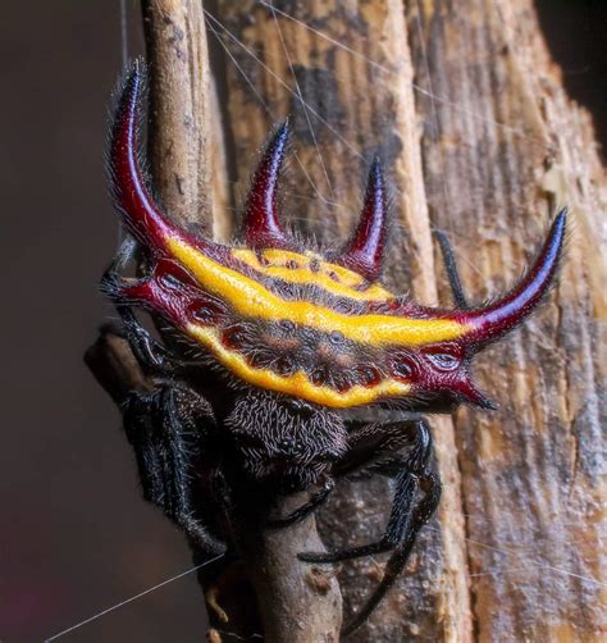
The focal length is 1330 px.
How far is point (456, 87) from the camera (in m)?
0.06
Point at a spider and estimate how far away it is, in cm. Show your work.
Location: (286, 358)
Endpoints: (109, 177), (439, 484)
Size in the image = sqrt((439 - 109)**2 + (484 - 177)**2) = 451 px
Real size ~ 1.6 cm
Distance = focal length * real size / size in the image = 1330 * 1.6 / 451 = 4.7 cm
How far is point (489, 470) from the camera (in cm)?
5.7
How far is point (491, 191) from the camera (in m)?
0.06
